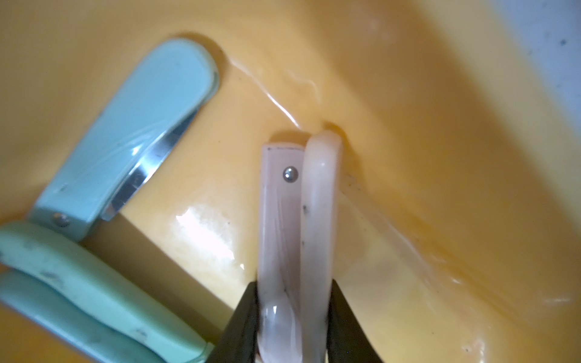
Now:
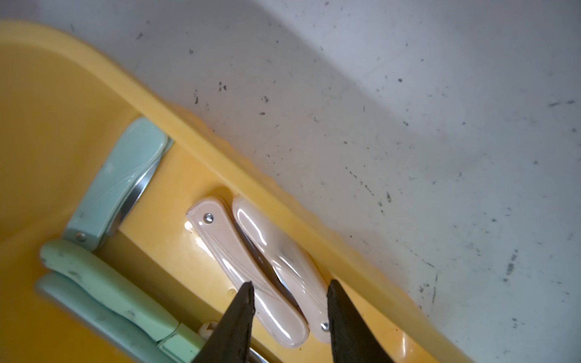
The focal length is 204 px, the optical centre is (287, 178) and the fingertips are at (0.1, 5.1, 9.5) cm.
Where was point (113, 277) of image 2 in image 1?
[114, 281]
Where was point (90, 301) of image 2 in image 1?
[76, 315]
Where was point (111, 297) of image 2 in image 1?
[111, 310]
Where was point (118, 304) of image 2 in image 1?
[121, 320]
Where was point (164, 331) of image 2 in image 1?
[187, 355]
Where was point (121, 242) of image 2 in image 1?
[122, 230]
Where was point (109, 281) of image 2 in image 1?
[109, 288]
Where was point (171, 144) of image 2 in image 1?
[216, 89]
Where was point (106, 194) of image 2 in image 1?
[105, 159]
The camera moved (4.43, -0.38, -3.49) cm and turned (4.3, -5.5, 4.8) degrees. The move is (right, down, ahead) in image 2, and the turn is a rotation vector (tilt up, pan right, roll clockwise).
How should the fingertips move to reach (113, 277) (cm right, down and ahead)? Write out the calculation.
Same point in image 1: (114, 281)
Lens distortion: small
Corrected for the turn = (114, 281) rotated by (-4.3, 5.5, -4.8) degrees = (148, 306)
Disparity in x = 148 - 113 = 35 px
Pixels from centre = 148 - 287 = -139 px
Depth = (focal length · move right - pixels from centre · move ahead) / disparity = (204 · 4.43 - (-139) · (-3.49)) / 35 = (903.72 - 485.11) / 35 = 418.61 / 35 = 12.0 cm
Right of the camera ≈ -10.3 cm
Down from the camera ≈ 5.4 cm
Offset = (right, down, depth) - fingertips = (-10.3, 5.4, 12.0) - (0.1, 5.1, 9.5) = (-10.4, 0.3, 2.5) cm
Between the fingers? no
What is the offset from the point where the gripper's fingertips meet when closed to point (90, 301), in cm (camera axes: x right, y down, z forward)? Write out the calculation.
Same point in image 1: (76, 315)
Lens distortion: small
Corrected for the turn = (76, 315) rotated by (-4.3, 5.5, -4.8) degrees = (115, 341)
Disparity in y = 341 - 301 = 40 px
Pixels from centre = 341 - 178 = 163 px
Depth = (focal length · move down - pixels from centre · move ahead) / disparity = (204 · (-0.38) - 163 · (-3.49)) / 40 = (-77.52 - (-568.87)) / 40 = 491.35 / 40 = 12.3 cm
Right of the camera ≈ -12.0 cm
Down from the camera ≈ 6.9 cm
Offset = (right, down, depth) - fingertips = (-12.0, 6.9, 12.3) - (0.1, 5.1, 9.5) = (-12.1, 1.8, 2.8) cm
Between the fingers? no
